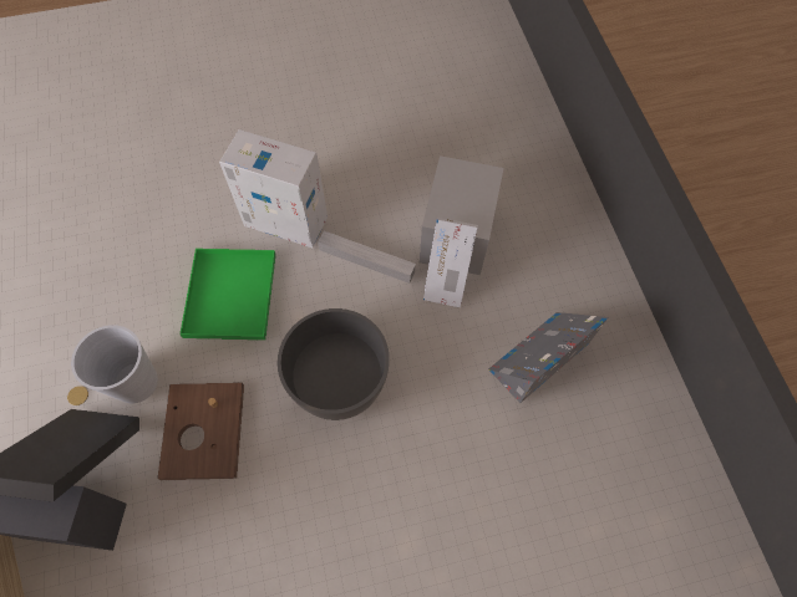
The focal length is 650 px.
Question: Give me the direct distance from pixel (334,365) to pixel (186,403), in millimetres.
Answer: 174 millimeters

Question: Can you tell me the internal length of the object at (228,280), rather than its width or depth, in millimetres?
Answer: 117 millimeters

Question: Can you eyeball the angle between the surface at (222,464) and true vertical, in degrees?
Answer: 90°

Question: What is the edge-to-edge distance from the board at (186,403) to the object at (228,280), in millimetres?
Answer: 58 millimeters

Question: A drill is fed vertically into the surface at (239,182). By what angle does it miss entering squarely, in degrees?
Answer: 90°

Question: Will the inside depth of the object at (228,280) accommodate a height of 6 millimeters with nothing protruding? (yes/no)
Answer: yes

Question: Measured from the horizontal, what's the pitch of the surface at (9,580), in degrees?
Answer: 90°

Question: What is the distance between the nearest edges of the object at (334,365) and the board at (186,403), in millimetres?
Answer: 51 millimeters

